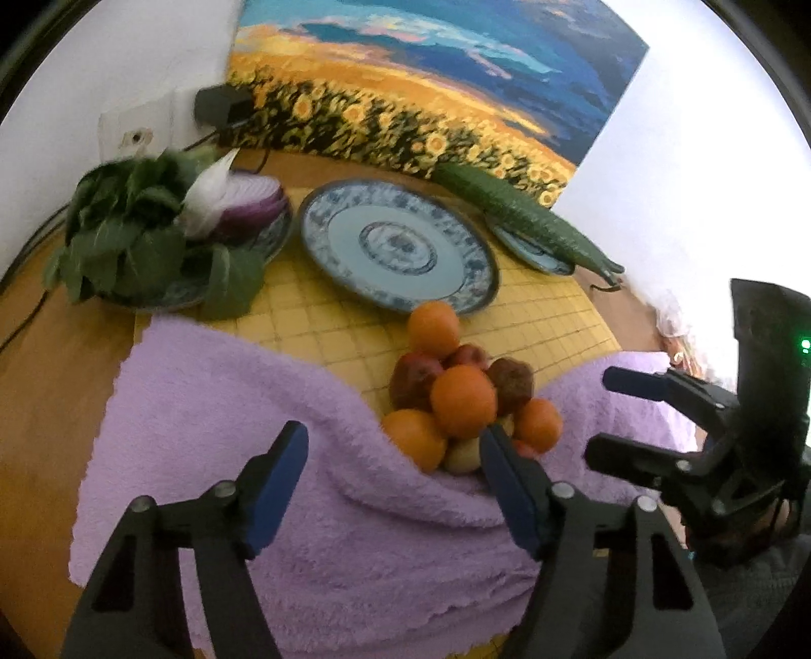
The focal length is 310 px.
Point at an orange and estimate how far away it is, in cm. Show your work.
Location: (412, 431)
Edges: (395, 411), (442, 459)
Span in the image = √((442 - 395)² + (459 - 411)²) = 67 px
Real span ≈ 3.3 cm
Depth = focal length × real span / span in the image = 310 × 3.3 / 67 = 15.3 cm
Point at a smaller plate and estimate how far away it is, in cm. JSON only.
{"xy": [533, 255], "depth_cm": 34.4}
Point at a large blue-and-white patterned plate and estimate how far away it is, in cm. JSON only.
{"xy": [390, 243], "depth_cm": 25.5}
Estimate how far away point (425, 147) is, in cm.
34.1
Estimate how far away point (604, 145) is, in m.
0.31
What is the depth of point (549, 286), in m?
0.33
